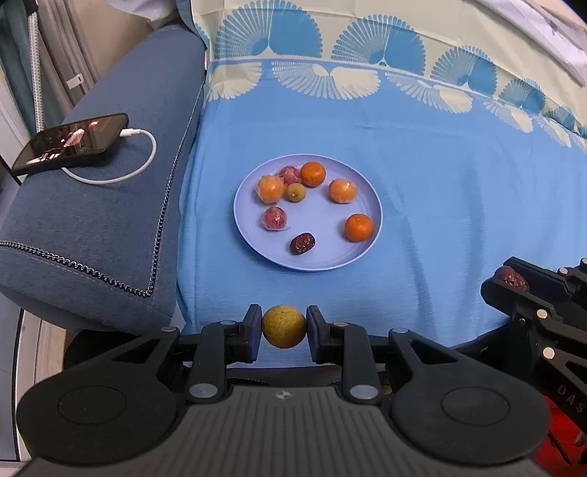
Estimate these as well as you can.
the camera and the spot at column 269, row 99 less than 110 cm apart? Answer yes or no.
yes
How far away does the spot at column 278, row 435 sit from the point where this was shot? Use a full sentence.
In this image, the depth of the spot at column 278, row 435 is roughly 4.6 cm.
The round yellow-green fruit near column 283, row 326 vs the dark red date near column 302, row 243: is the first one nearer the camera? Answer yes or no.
yes
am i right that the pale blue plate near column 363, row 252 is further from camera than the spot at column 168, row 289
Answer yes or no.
yes
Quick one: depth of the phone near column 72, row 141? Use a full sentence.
Looking through the camera, the phone near column 72, row 141 is about 22.0 cm away.
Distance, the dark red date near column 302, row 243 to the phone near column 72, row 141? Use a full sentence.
Going straight from the dark red date near column 302, row 243 to the phone near column 72, row 141 covers 30.6 cm.
